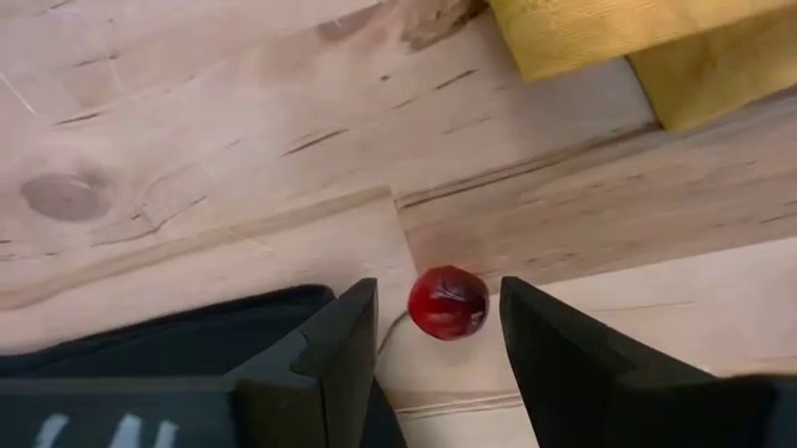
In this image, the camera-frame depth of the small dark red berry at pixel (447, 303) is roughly 11.0cm.
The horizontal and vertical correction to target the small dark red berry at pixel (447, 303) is 0.1cm to the right and 0.3cm down.
